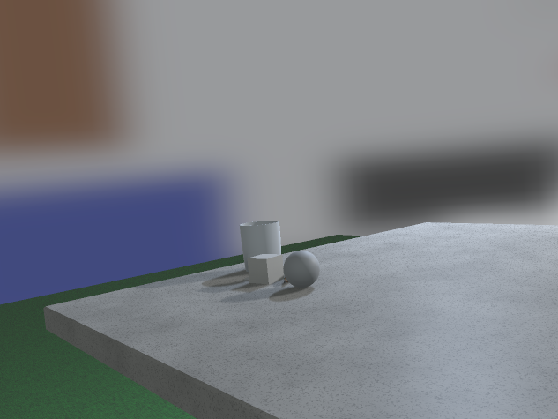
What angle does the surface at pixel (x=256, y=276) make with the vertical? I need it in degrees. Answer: 0
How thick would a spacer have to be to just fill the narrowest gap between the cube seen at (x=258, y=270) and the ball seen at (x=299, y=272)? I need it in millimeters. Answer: 32
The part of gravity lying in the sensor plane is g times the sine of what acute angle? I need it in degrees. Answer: 86
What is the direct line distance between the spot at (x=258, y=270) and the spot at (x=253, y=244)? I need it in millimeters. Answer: 79
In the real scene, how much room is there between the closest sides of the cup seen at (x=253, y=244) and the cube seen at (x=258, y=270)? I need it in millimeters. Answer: 38
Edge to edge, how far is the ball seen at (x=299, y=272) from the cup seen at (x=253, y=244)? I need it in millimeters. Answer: 103
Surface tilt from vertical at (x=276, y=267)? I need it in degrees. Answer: 0
